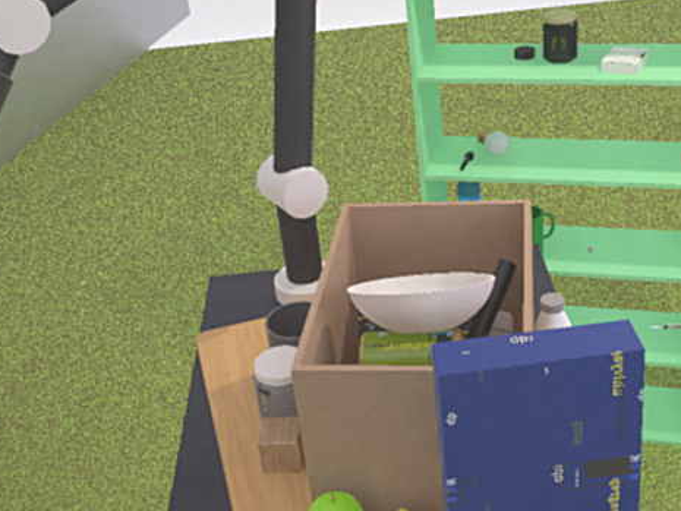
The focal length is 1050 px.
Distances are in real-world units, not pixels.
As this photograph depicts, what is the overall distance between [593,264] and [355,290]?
1.310 m

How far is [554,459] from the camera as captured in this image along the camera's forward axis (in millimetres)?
1024

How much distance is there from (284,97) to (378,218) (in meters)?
0.225

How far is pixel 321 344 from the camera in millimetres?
1269

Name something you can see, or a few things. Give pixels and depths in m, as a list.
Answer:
- block [281,445]: 1.309 m
- bowl [425,305]: 1.195 m

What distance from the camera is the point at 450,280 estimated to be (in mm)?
1349

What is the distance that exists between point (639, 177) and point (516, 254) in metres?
0.967

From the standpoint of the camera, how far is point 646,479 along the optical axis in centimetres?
254.7

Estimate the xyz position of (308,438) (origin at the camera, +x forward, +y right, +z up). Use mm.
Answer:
(1196, -36, -207)

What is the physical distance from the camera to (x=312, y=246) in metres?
1.619

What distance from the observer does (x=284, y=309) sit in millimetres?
1482

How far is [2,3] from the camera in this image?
1254 millimetres

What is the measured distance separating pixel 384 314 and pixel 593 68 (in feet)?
4.076

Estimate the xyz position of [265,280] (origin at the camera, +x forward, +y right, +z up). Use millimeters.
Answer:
(1740, -123, -41)

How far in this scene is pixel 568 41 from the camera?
89.10 inches
